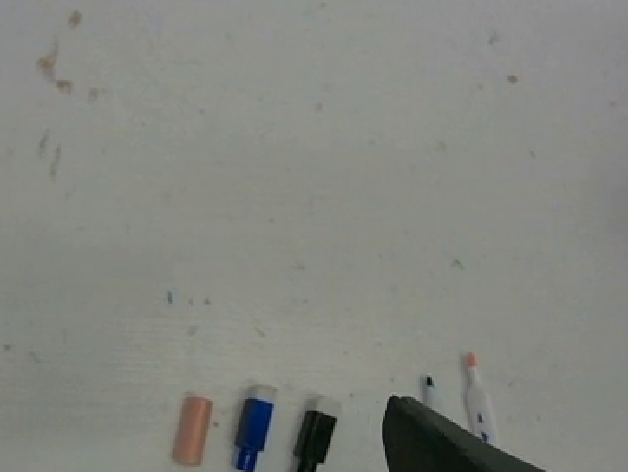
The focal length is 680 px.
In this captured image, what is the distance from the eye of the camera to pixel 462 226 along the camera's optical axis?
0.39 m

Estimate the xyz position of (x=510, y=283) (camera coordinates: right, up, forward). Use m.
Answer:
(0.107, -0.027, 0.387)

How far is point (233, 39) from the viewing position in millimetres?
369

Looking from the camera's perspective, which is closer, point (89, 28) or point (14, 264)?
point (14, 264)

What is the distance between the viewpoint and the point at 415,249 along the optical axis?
37.2cm

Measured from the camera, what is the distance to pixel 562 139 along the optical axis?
429mm

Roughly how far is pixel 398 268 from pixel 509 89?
0.454ft

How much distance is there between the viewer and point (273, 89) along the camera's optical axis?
36.9 cm

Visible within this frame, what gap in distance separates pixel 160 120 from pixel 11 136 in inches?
2.88

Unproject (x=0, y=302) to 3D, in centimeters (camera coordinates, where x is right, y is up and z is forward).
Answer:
(-14.1, -3.0, 28.9)

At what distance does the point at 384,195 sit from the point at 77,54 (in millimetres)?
175

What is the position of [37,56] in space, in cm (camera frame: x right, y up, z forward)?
(-13.7, 8.9, 32.8)

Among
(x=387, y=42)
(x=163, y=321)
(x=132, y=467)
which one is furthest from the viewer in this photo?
(x=387, y=42)

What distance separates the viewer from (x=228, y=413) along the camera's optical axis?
0.31 metres

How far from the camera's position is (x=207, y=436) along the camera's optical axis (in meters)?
0.30

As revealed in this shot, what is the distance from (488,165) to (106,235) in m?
0.22

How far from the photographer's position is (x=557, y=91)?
0.44m

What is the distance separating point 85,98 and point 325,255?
0.472 feet

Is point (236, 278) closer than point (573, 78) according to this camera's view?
Yes

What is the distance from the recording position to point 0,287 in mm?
291

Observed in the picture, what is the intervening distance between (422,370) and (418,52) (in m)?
0.18

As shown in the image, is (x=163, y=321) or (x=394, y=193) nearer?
(x=163, y=321)

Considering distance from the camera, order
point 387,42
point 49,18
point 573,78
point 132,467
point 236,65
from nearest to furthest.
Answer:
point 132,467, point 49,18, point 236,65, point 387,42, point 573,78
